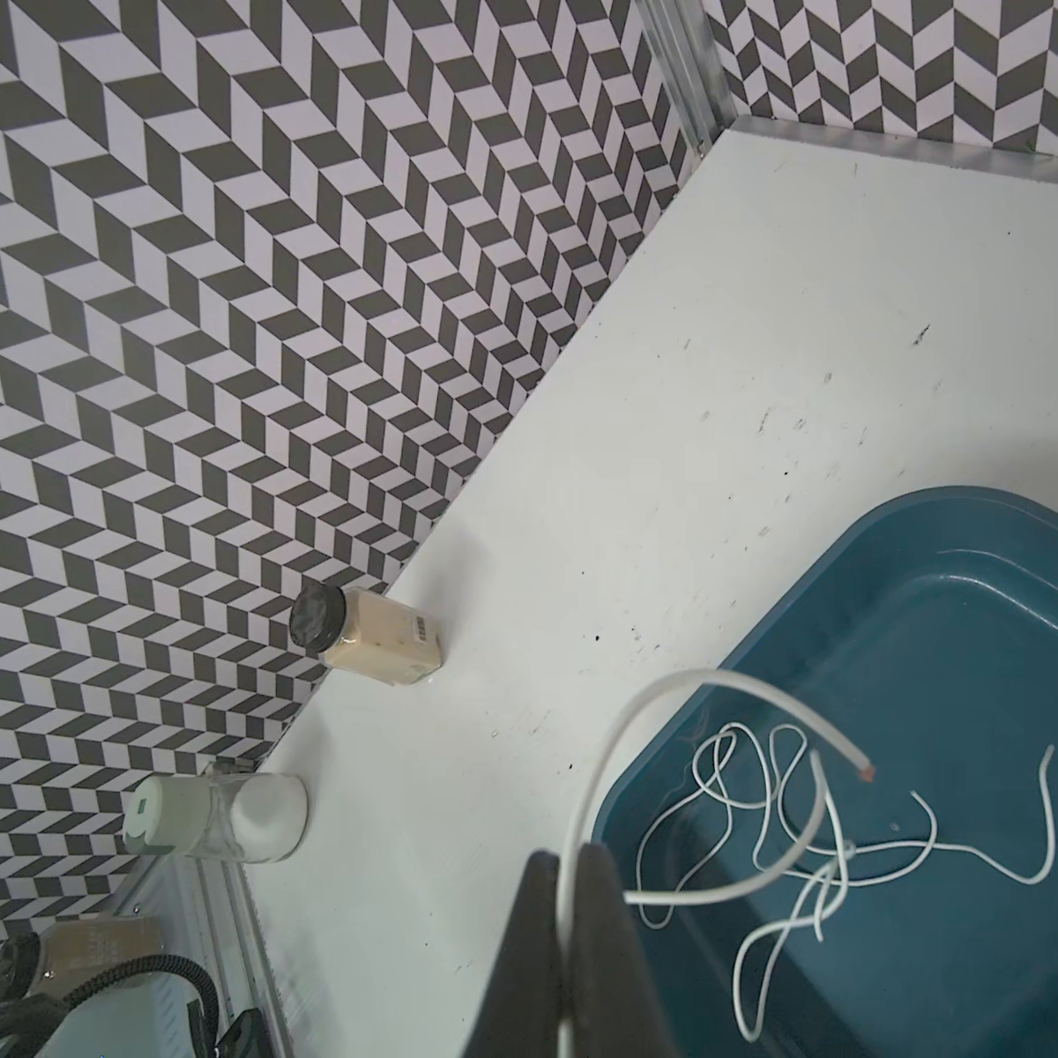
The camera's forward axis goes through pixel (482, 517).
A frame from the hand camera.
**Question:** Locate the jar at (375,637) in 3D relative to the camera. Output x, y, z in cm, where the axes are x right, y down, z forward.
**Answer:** (-11.4, 6.0, 41.4)

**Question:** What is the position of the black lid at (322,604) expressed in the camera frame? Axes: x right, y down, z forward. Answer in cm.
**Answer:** (-14.3, 3.6, 39.2)

